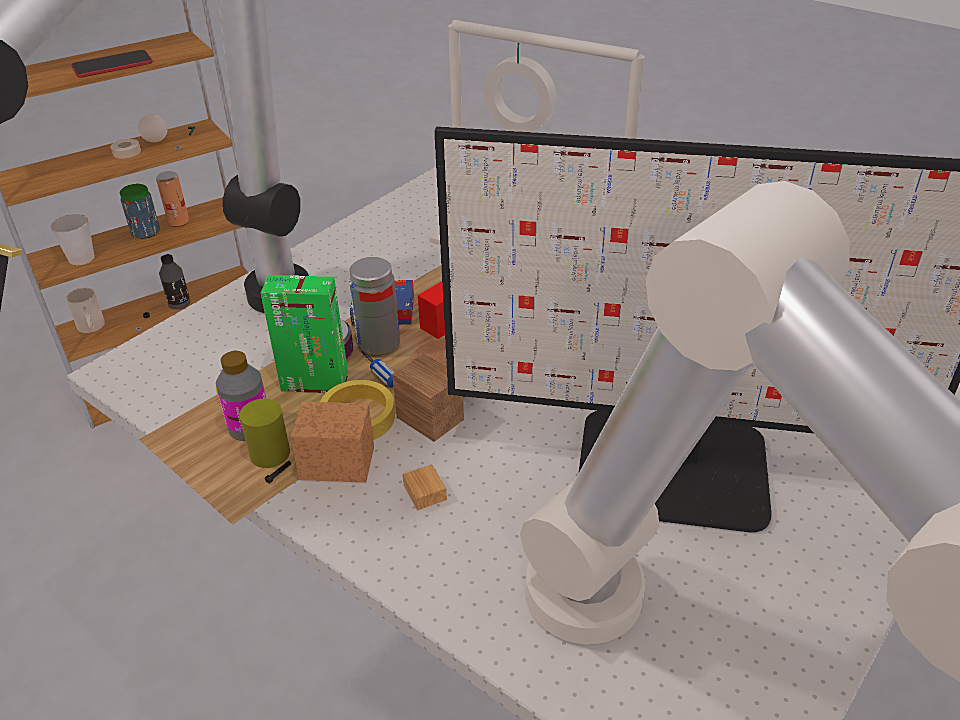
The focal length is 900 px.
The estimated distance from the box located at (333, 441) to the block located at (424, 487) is 117 mm.
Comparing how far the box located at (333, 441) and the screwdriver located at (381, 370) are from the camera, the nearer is the box.
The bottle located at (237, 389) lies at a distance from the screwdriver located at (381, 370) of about 203 mm.
